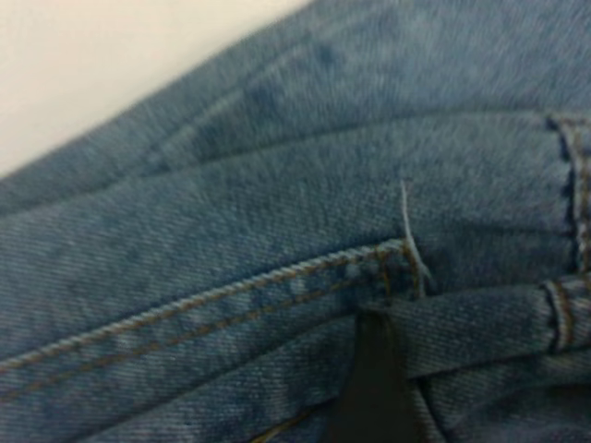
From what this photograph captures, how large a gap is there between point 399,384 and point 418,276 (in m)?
0.037

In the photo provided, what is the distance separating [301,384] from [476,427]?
38 mm

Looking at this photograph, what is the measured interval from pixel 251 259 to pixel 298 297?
14 mm

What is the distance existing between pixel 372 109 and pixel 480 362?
2.54 inches

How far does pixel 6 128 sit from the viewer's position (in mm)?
163

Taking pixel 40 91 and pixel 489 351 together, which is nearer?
pixel 489 351

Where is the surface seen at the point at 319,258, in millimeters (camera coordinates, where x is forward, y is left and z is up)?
(129, -4, -7)

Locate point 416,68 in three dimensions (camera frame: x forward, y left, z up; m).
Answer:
(0.141, -0.028, 0.040)

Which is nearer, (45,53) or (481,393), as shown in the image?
(481,393)

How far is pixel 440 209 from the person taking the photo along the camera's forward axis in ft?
0.417

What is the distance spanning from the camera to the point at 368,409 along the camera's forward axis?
87 mm

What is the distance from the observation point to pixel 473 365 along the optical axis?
118 millimetres

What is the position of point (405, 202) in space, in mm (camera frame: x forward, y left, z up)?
(129, -24, 6)

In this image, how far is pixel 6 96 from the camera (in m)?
0.164

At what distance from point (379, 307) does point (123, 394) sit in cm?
6.1

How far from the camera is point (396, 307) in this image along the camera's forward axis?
0.125 meters

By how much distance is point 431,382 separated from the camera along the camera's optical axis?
0.386ft

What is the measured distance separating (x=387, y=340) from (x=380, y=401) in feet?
0.072

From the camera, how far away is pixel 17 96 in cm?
16.4

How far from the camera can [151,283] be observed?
134 millimetres
